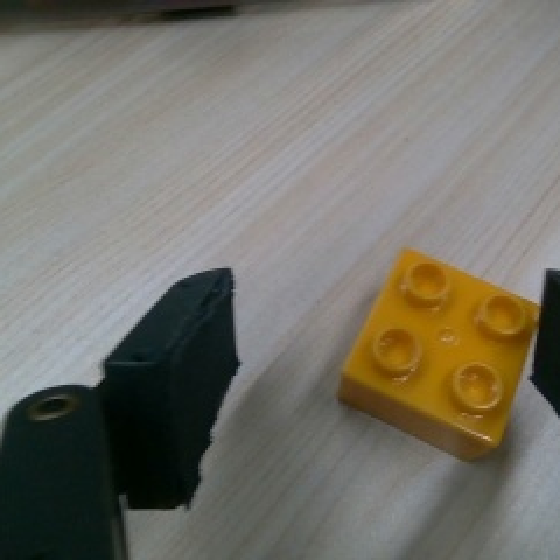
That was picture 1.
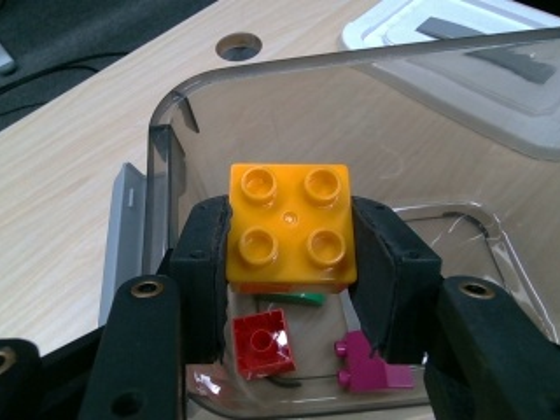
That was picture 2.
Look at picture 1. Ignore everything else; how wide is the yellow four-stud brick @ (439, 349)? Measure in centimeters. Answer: 3.2
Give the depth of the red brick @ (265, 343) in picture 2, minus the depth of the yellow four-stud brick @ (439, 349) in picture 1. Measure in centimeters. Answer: 11.8
